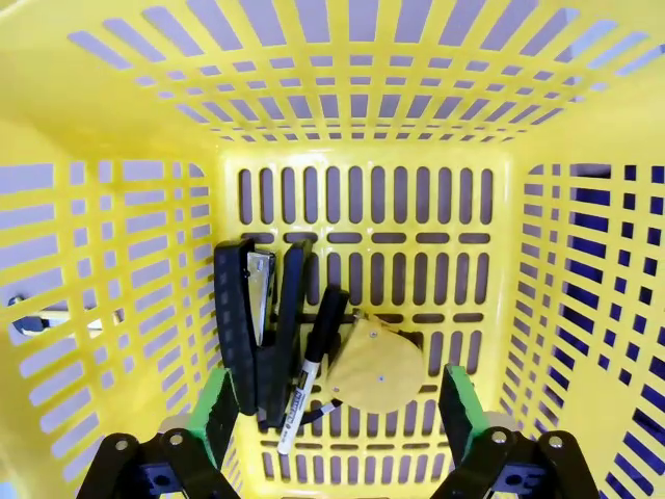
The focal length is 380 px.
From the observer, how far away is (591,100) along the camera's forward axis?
4.31 inches

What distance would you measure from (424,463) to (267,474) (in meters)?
0.131

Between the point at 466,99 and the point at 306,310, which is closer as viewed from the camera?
the point at 466,99

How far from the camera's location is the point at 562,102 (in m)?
0.120

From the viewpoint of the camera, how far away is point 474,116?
15.5 centimetres

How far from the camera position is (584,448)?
0.139 metres

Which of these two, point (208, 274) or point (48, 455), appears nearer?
point (48, 455)

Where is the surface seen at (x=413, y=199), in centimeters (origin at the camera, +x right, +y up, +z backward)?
(4.9, 3.7, -22.7)

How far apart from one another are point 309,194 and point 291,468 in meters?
0.215

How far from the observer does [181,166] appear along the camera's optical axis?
189 mm

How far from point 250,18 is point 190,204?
5.13 inches

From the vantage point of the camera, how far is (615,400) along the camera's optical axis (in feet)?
0.406

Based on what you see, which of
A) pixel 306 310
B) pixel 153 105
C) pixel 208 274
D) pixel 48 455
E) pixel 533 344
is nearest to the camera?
pixel 48 455

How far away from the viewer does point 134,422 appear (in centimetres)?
14.5

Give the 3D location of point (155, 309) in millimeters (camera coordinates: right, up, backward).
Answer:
(-86, -24, -167)

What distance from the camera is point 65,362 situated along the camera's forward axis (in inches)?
4.30

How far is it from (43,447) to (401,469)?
0.262 metres

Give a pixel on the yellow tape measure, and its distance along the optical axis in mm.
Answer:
(374, 366), 226 mm

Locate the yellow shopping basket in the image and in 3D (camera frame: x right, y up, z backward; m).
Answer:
[353,94], at (0.008, 0.063, -0.134)
